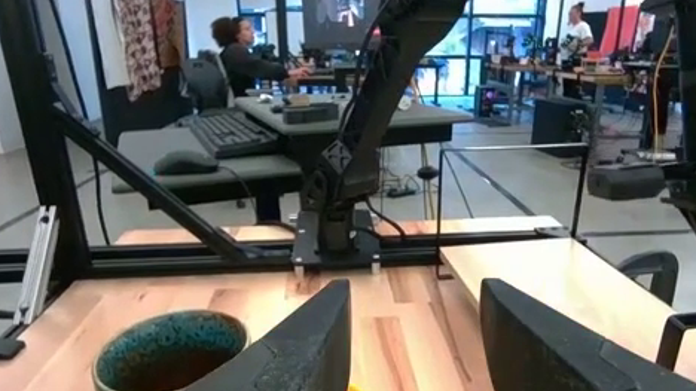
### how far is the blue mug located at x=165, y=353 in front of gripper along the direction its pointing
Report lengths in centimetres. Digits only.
20.8

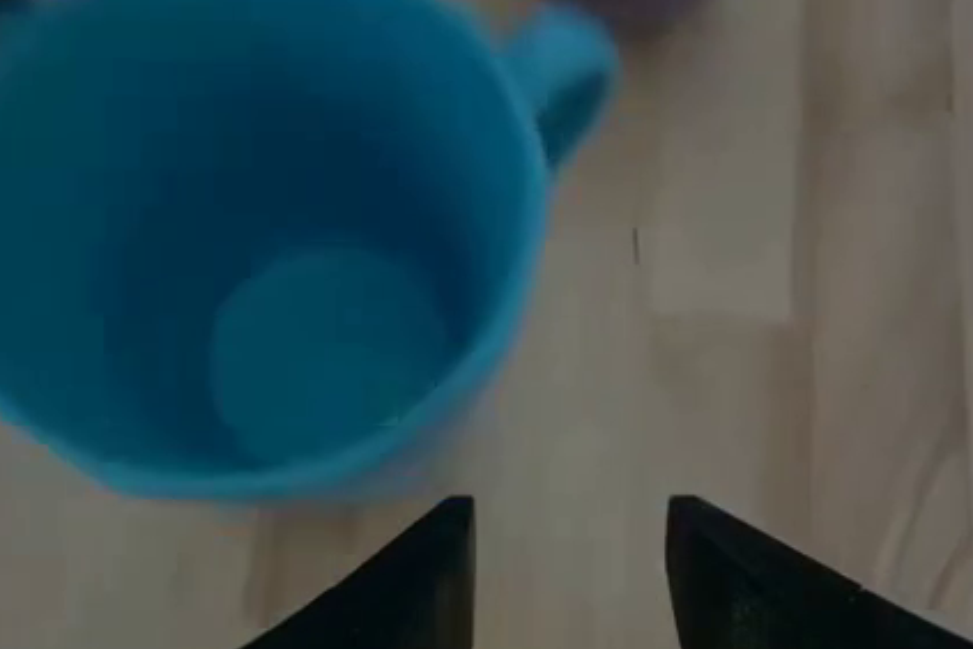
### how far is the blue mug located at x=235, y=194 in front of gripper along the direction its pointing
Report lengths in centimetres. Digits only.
7.2

